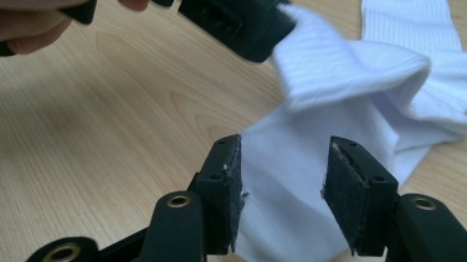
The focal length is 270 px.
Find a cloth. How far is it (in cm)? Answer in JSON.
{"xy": [357, 81], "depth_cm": 8.8}
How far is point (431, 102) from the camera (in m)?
0.14
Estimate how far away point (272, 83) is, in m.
0.19
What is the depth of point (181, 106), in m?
0.18
